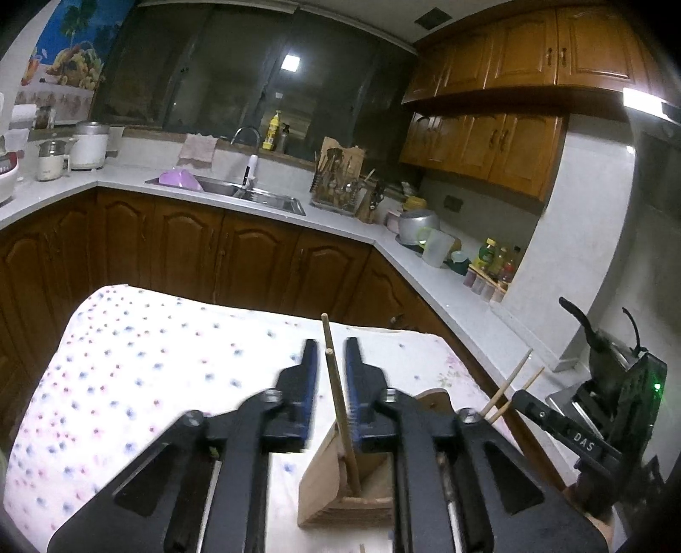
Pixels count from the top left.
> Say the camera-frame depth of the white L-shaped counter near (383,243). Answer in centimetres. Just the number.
125
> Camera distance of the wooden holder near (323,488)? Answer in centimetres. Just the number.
16
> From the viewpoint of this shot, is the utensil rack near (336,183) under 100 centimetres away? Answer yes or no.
no
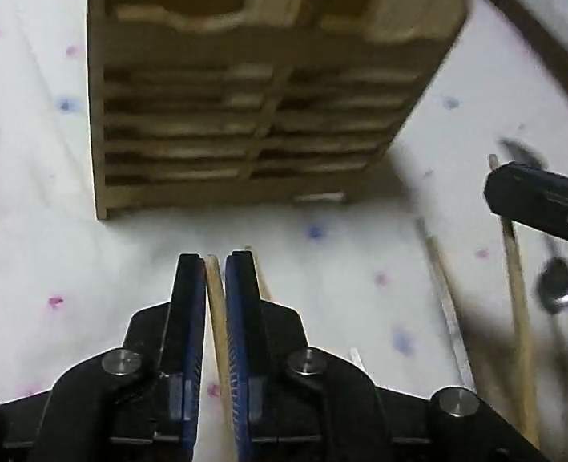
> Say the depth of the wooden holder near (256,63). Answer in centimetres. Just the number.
17
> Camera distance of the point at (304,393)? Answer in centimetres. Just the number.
8
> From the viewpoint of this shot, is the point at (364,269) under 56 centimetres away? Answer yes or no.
yes
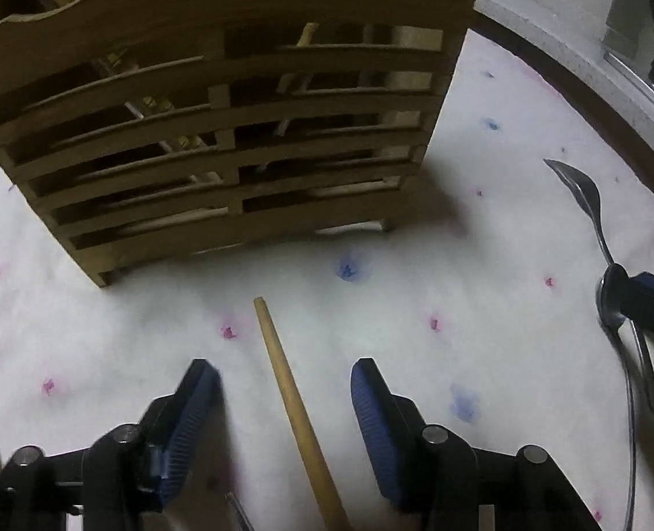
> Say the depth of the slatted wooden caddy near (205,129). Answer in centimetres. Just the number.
9
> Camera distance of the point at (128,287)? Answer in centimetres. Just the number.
13
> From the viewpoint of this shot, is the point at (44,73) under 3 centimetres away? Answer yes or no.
no
